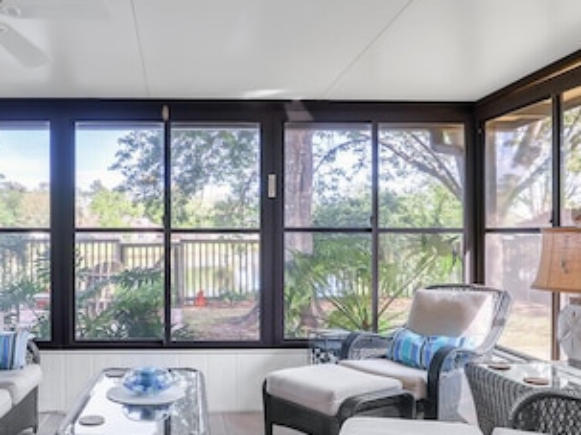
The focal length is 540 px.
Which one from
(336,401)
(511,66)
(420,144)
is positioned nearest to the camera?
(336,401)

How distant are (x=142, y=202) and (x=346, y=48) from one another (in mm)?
1989

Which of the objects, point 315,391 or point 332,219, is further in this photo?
point 332,219

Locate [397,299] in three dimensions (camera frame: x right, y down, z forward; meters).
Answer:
(0.85, 0.70, 4.72)

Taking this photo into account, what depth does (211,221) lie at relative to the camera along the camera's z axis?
446 cm

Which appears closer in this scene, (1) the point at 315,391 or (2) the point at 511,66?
(1) the point at 315,391

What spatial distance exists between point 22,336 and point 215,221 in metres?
1.78

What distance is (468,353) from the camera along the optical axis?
3.57m

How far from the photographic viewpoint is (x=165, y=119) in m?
4.35

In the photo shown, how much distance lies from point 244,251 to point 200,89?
1.36 m

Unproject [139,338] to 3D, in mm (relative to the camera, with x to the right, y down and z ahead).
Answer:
(-1256, 998, 4280)

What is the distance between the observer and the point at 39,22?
265 cm

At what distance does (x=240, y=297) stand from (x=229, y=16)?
7.85 feet

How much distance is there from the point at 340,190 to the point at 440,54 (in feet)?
4.61

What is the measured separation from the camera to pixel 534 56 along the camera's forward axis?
3809 mm

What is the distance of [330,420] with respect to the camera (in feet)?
10.3

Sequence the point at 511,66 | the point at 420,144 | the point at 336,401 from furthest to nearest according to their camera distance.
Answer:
1. the point at 420,144
2. the point at 511,66
3. the point at 336,401

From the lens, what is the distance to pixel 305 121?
4.64m

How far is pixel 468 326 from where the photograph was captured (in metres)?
3.82

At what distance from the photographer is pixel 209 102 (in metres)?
4.43

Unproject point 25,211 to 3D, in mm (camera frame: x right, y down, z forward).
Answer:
(-2163, -51, 4128)

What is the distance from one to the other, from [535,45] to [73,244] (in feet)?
11.3
